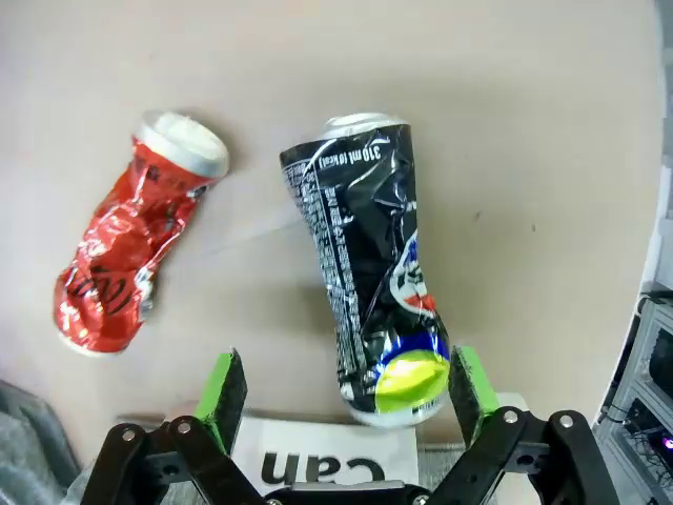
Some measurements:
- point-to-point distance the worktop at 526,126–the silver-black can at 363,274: 117 mm
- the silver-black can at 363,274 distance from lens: 142 mm
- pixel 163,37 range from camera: 165 mm
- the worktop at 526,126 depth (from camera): 169 mm
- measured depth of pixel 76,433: 250 mm
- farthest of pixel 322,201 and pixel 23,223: pixel 23,223
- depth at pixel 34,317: 219 mm
